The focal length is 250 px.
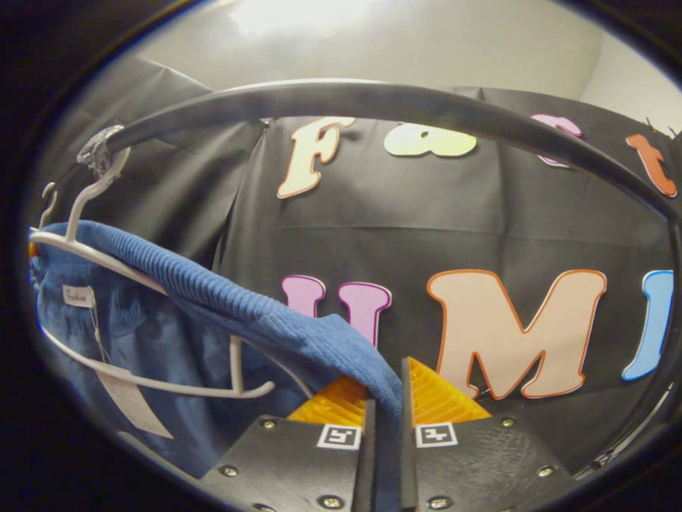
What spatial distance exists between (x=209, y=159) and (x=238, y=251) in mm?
414

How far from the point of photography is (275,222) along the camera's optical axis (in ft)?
2.17

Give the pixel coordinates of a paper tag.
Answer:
(131, 404)

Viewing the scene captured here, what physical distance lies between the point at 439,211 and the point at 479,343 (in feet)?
0.96

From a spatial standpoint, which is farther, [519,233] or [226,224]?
[226,224]

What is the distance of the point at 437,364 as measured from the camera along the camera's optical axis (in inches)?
13.79

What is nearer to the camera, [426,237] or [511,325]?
[511,325]

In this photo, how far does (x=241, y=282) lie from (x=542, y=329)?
2.486 ft

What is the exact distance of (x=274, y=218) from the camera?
2.205 ft

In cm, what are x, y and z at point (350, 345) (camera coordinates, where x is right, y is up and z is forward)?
(0.4, -5.8, 12.8)

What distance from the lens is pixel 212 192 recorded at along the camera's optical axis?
28.92 inches

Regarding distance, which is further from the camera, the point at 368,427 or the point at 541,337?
the point at 541,337

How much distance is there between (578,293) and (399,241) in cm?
36.0

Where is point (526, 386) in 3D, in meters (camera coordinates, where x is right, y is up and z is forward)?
(0.312, -0.270, 0.264)

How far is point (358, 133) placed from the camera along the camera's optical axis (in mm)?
633

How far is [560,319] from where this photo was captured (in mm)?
259

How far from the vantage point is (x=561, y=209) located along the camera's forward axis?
0.32 m

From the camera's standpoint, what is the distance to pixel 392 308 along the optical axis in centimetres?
41.7
